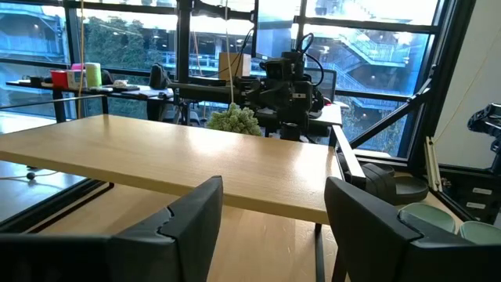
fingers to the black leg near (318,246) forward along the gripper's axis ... 21 centimetres
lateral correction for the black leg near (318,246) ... Right
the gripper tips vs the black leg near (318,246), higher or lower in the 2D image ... Higher
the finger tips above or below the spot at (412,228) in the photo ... Above
